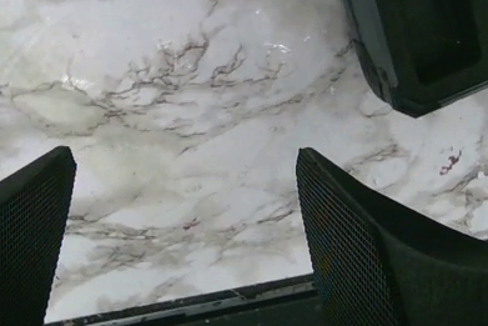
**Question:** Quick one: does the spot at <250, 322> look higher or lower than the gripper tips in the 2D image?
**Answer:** lower

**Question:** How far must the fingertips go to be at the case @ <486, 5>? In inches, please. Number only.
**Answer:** 8.8

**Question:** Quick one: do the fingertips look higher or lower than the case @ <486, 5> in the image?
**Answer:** lower

